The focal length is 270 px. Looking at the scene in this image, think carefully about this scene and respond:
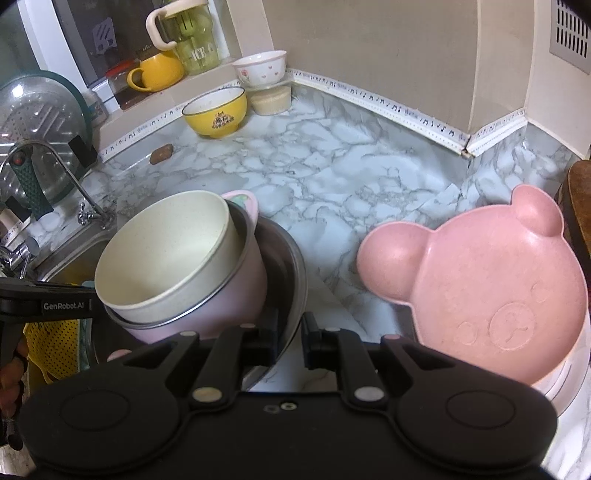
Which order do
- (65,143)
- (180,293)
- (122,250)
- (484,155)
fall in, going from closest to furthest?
(180,293) < (122,250) < (484,155) < (65,143)

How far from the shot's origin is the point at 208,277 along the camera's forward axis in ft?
0.416

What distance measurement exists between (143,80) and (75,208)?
1.064ft

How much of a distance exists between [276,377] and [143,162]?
1.725 feet

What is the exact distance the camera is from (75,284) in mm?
425

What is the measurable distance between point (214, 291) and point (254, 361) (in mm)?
48

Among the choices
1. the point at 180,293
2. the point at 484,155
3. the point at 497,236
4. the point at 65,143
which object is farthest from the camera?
the point at 65,143

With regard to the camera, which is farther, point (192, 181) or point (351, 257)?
point (192, 181)

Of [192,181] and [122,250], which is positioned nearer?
[122,250]

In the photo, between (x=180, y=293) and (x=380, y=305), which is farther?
(x=380, y=305)

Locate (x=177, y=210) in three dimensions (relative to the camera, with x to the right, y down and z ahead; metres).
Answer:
(-0.080, -0.029, 0.184)

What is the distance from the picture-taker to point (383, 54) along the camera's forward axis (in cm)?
29.0

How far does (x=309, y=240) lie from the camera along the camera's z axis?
0.297 m

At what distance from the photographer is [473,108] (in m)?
0.229

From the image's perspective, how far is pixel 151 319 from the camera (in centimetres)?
12.4

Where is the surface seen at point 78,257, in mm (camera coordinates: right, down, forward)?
(-412, 14, 421)

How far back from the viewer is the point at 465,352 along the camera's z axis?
17.1cm

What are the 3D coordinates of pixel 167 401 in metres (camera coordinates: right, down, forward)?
(-0.027, 0.034, 0.050)

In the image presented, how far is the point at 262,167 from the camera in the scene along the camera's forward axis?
40.4 centimetres

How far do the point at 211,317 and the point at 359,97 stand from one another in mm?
409

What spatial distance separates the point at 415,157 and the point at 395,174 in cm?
4.5

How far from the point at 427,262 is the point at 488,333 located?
8.3cm

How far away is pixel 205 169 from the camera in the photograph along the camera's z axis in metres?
0.436
